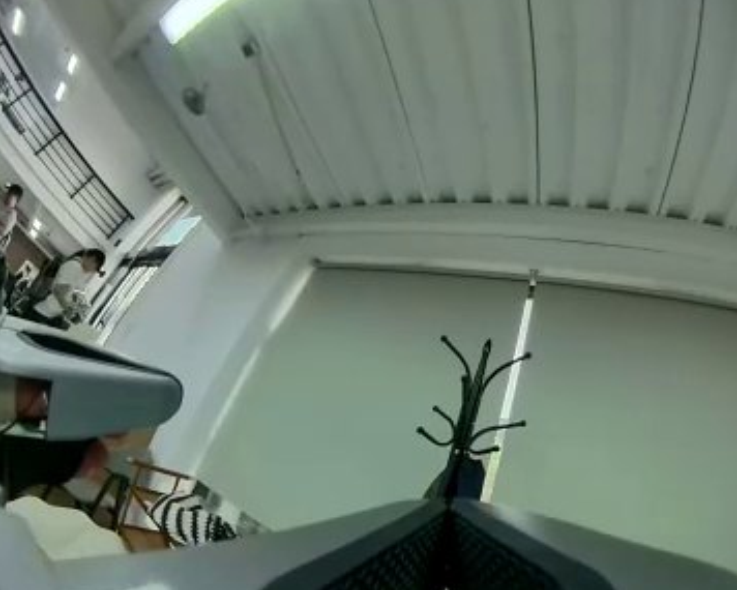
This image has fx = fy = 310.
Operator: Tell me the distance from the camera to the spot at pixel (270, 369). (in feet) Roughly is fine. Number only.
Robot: 7
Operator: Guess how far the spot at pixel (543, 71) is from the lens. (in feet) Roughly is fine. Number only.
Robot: 4
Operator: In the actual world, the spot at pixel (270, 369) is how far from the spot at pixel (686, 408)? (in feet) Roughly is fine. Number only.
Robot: 8
